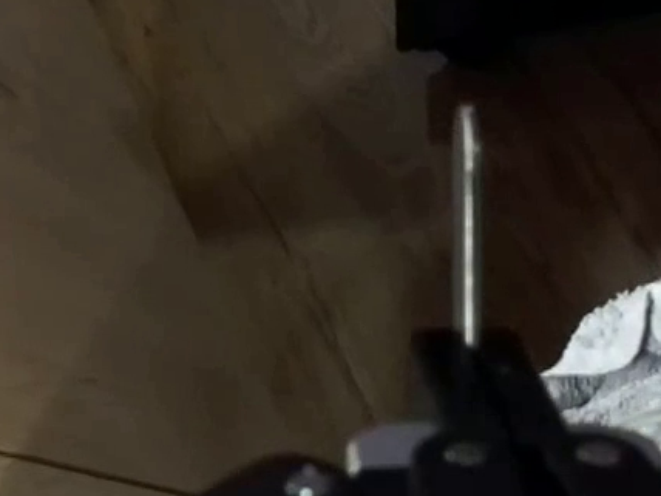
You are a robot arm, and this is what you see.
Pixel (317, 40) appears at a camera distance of 52.9 inches.
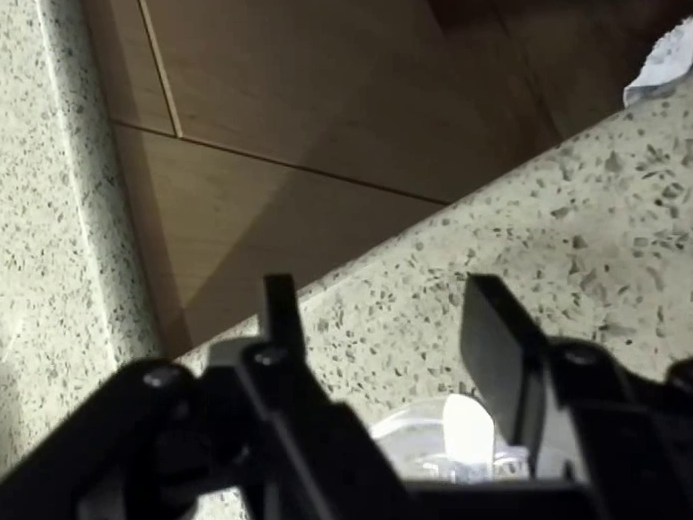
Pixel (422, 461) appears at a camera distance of 10.4 inches.
